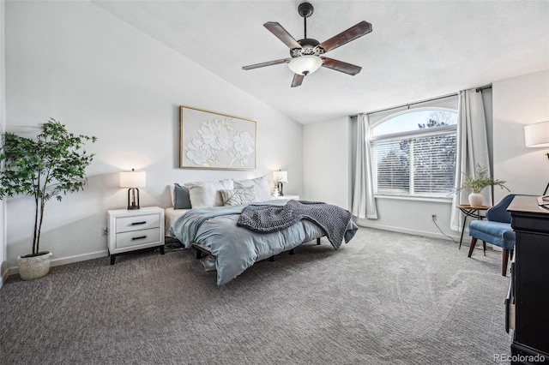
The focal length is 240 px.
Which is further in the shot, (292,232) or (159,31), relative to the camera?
(159,31)

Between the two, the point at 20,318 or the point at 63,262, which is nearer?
the point at 20,318

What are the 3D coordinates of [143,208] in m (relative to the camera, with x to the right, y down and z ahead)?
(-1.81, 0.36, 3.31)

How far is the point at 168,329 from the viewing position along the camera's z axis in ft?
5.34

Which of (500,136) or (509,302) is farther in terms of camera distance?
(500,136)

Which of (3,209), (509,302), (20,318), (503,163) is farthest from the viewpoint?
(503,163)

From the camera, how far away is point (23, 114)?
2725mm

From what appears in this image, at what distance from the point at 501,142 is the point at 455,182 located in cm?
75

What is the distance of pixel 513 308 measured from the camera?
3.76ft

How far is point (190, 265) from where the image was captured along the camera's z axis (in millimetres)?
2846

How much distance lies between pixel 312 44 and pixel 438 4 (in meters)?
1.32

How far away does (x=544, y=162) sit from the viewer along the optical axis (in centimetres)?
301

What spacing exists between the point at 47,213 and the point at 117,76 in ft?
6.52

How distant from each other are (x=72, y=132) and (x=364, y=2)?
12.2 feet

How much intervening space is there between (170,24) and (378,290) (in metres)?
4.13

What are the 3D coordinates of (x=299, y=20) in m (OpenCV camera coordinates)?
(0.29, -1.88, 2.77)

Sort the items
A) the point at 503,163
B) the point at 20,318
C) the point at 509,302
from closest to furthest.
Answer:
1. the point at 509,302
2. the point at 20,318
3. the point at 503,163

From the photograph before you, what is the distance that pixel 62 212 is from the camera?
294 centimetres

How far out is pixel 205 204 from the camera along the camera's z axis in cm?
359

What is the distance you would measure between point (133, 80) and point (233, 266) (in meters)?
3.14

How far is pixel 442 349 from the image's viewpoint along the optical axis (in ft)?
4.67

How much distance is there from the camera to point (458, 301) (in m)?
1.98

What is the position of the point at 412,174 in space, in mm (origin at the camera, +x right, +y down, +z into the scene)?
(2540, -150, 4414)
